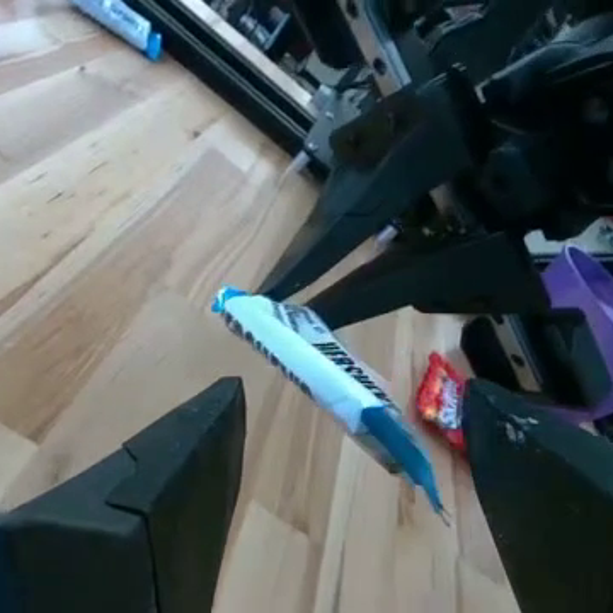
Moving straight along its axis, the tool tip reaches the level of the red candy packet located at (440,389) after 26 centimetres.
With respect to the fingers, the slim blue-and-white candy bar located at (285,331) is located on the left.
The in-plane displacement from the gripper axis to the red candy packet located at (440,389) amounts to 8 centimetres right and 14 centimetres down.
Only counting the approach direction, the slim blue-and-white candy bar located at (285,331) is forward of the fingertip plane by 1 centimetre.
